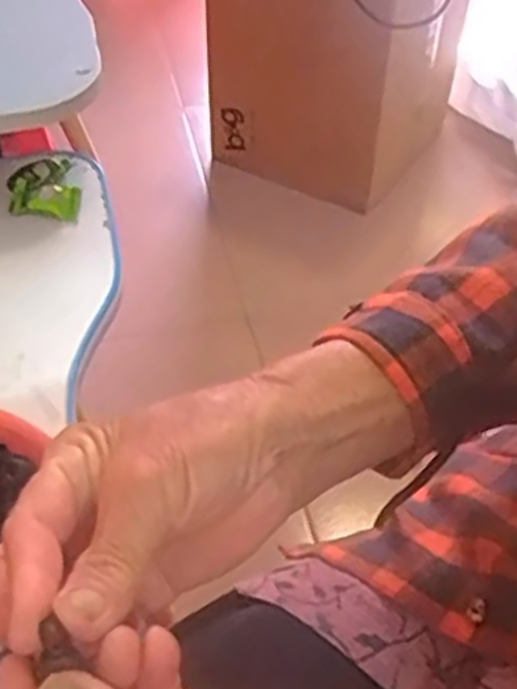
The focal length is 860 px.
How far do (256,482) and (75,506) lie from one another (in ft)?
0.216

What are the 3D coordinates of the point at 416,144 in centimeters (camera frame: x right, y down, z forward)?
(27.8, -35.9, 157.8)

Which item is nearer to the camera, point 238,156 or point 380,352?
point 380,352

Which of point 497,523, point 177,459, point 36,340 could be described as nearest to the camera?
point 177,459

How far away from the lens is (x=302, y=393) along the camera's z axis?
1.118 feet

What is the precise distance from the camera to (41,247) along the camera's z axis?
0.548 m

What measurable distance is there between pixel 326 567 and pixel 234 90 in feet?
3.834

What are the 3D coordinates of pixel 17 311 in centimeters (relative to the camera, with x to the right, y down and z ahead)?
(-14.9, -2.0, 51.8)

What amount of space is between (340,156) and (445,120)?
1.041 ft

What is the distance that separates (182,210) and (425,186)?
456mm

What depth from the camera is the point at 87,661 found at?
0.266 m

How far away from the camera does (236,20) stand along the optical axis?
1402mm

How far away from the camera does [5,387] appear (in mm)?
474

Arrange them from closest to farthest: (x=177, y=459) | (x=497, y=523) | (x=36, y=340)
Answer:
(x=177, y=459) → (x=497, y=523) → (x=36, y=340)

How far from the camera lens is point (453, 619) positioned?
1.324 feet

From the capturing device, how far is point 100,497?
29.4 cm

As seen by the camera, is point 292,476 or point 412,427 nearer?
point 292,476

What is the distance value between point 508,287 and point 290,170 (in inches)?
44.70

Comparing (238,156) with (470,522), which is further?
(238,156)

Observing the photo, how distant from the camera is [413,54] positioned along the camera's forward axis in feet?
4.713

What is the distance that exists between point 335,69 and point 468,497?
1058 millimetres

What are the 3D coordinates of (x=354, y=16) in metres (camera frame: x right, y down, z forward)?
(0.142, -0.498, 1.324)

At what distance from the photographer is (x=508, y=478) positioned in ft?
1.525
